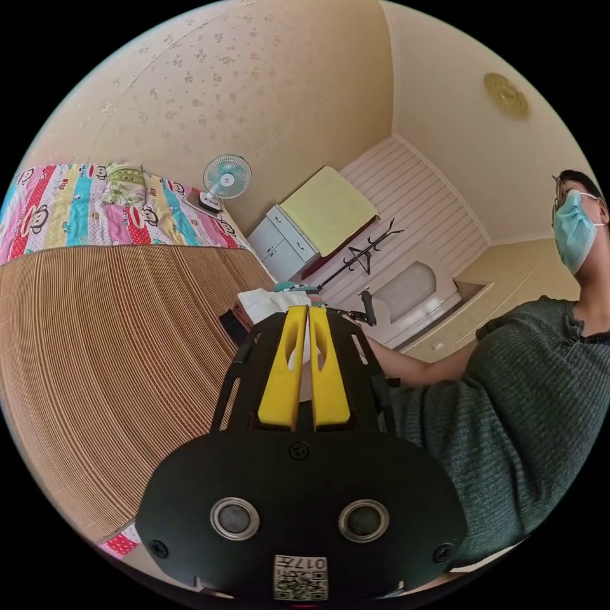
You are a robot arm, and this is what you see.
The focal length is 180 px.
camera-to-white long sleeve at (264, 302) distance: 0.46 m.
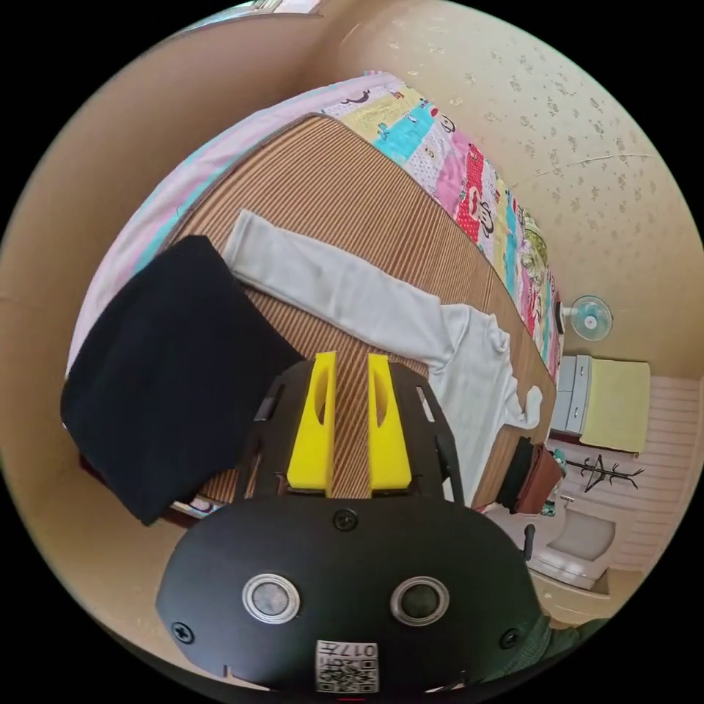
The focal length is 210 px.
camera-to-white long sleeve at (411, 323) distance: 0.33 m.
